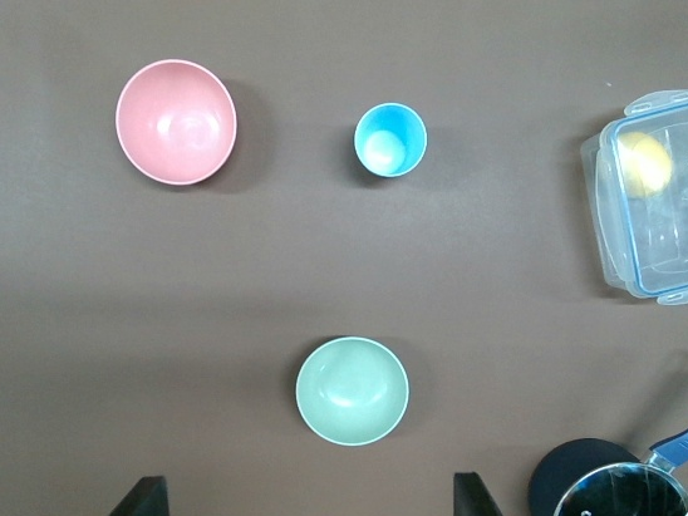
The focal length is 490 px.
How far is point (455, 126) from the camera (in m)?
0.588
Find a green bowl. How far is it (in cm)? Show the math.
Pixel: (350, 382)
Edge pixels: (296, 391), (408, 391)
Size in the image = 408 - 296 = 112 px
True size ≈ 13.8 cm
Distance = focal length * true size / size in the image = 490 * 13.8 / 112 = 60.4 cm
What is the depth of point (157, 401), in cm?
63.5
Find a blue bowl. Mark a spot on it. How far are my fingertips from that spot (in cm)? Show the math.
Where the fingertips would meet: pixel (312, 480), depth ≈ 16.4 cm
Blue bowl: pixel (389, 141), depth ≈ 59.1 cm
Forward = object depth - fingertip depth = 59.1 - 16.4 = 42.7 cm
Right of the fingertips ≈ 6.6 cm
Down from the fingertips ≈ -25.7 cm
Straight-line distance = sqrt(forward^2 + right^2 + down^2) = sqrt(42.7^2 + 6.6^2 + (-25.7)^2) = 50.3 cm
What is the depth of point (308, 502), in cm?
65.5
